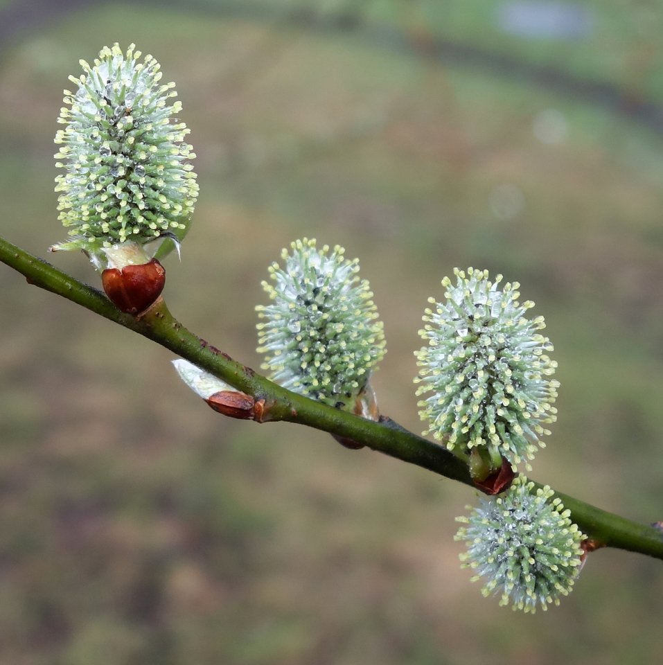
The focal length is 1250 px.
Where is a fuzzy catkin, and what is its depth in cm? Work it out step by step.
Location: (122, 155)
Edge pixels: (116, 45), (122, 242)
Apparent span = sqrt((122 - 116)^2 + (242 - 45)^2) = 197 px
Real span: about 2.5 cm
Distance from the camera = focal length * real span / apparent span = 1250 * 2.5 / 197 = 15.9 cm
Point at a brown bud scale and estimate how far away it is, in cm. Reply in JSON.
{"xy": [134, 285], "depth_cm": 14.9}
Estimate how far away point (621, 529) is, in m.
0.168
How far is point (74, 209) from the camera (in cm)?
15.4
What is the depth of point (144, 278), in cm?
15.0
